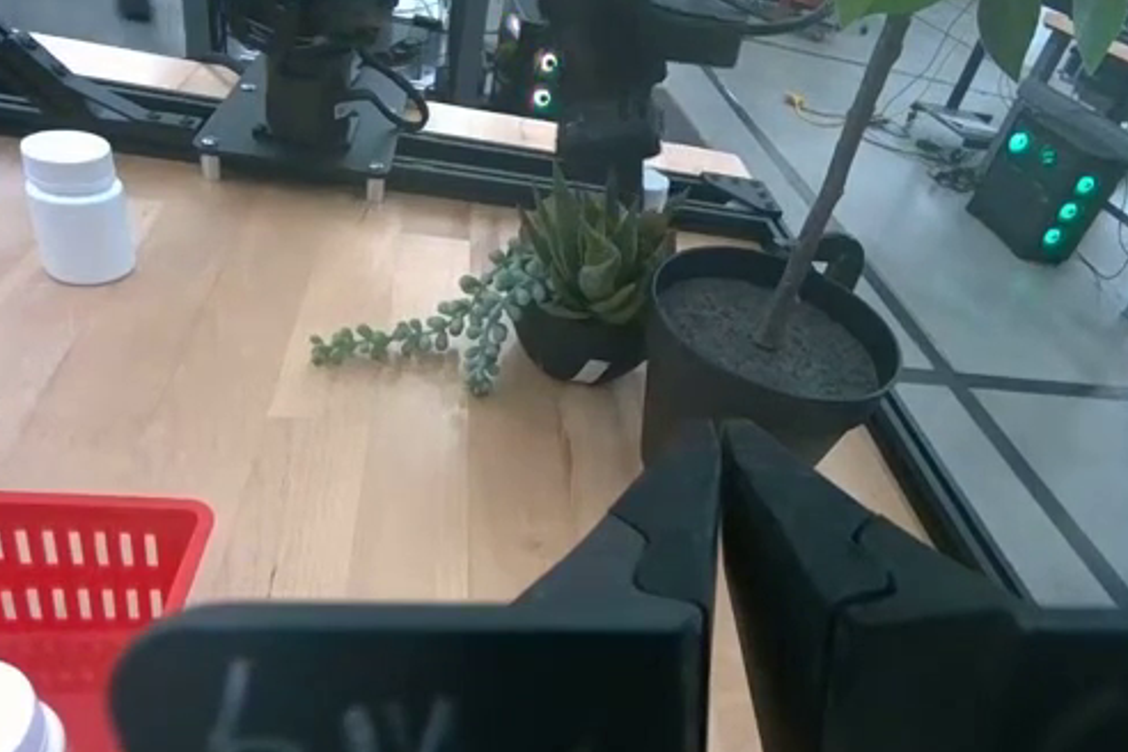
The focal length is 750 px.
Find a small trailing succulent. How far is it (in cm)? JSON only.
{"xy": [581, 262], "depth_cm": 37.1}
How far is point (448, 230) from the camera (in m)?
0.530
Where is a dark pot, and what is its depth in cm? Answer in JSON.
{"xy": [693, 393], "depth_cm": 32.2}
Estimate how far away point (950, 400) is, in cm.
220.6
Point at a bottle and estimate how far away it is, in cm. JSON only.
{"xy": [76, 191], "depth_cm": 36.6}
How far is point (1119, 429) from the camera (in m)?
2.301
